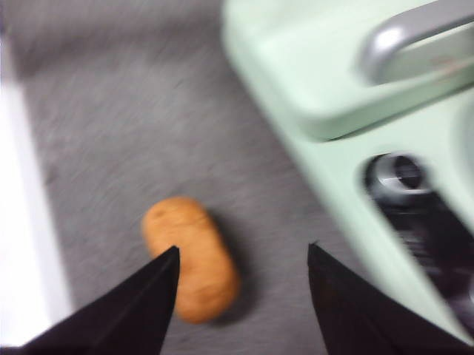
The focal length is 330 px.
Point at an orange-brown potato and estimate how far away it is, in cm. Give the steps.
Location: (178, 222)
Edges: (165, 200), (217, 315)
Span in pixels = √((217 - 165)² + (315 - 200)²) = 126 px
Actual span ≈ 9.2 cm
Distance from the camera = focal length · actual span / span in pixels = 330 · 9.2 / 126 = 24.1 cm
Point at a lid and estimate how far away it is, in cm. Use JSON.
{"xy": [352, 63], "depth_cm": 23.9}
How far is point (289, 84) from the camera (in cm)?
24.0
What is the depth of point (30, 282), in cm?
26.0
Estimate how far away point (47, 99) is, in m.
0.347
